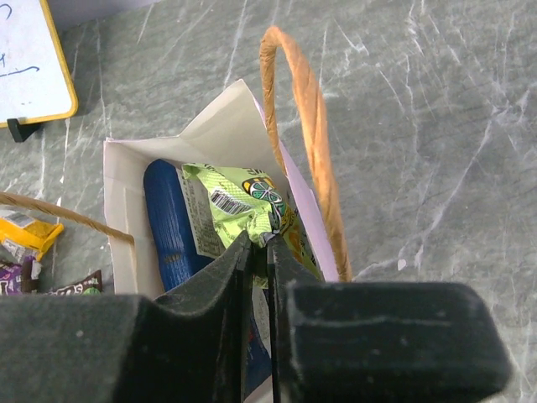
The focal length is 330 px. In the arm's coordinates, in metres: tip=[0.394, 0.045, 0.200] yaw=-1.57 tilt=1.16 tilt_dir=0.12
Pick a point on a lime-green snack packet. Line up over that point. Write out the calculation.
Lime-green snack packet: pixel (245, 199)
Where the gripper would land: (267, 236)
Offset right in the image ≈ -0.007 m
Offset up in the image ≈ 0.015 m
Image right, in the arm's axes = (cos(yaw), sin(yaw)) = (cos(-1.57), sin(-1.57)) = (0.001, -1.000)
Image up, in the arm's axes = (-sin(yaw), cos(yaw)) = (1.000, 0.001)
Move = offset right · image right + offset up · image up = -0.007 · (0.001, -1.000) + 0.015 · (1.000, 0.001) = (0.015, 0.007) m
Target = tip + move = (0.394, 0.045) + (0.015, 0.007) = (0.409, 0.052) m
Length of the move = √(0.015² + 0.007²) = 0.017 m
Lined up to begin with (within 0.02 m)? 0.017 < 0.02, so yes
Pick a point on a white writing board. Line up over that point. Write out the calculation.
White writing board: pixel (36, 83)
Where the gripper would land: (267, 236)
Offset right in the image ≈ -0.344 m
Offset up in the image ≈ 0.224 m
Image right, in the arm's axes = (cos(yaw), sin(yaw)) = (cos(-1.57), sin(-1.57)) = (0.001, -1.000)
Image up, in the arm's axes = (-sin(yaw), cos(yaw)) = (1.000, 0.001)
Move = offset right · image right + offset up · image up = -0.344 · (0.001, -1.000) + 0.224 · (1.000, 0.001) = (0.224, 0.344) m
Target = tip + move = (0.394, 0.045) + (0.224, 0.344) = (0.618, 0.389) m
Length of the move = √(0.224² + 0.344²) = 0.411 m
Lined up to begin with (within 0.02 m)? 0.411 ≥ 0.02, so no
